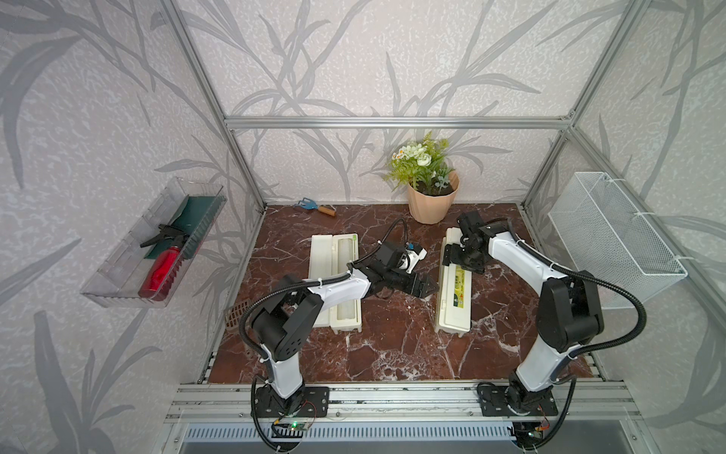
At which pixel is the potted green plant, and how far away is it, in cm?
(421, 165), 94.1 cm
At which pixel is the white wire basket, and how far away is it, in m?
(619, 254), 0.645 m
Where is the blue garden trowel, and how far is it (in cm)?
(305, 203), 124.4 cm
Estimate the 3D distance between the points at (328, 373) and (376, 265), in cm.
35.7
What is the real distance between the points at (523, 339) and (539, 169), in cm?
67.0
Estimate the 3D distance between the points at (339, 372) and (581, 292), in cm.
64.2
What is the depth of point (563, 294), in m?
0.48
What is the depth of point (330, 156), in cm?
108.7
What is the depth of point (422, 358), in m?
0.83
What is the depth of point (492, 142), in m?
1.05
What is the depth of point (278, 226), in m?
1.16
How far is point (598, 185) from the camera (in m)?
0.82
